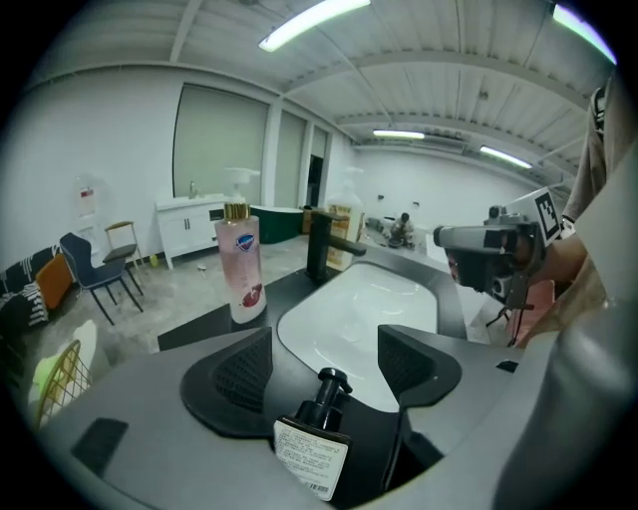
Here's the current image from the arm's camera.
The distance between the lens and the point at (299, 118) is 264 cm.
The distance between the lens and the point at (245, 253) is 21 cm.
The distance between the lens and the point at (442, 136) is 246 cm.
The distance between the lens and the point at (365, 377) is 20 cm.
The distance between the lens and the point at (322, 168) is 392 cm.
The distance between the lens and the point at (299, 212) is 286 cm.
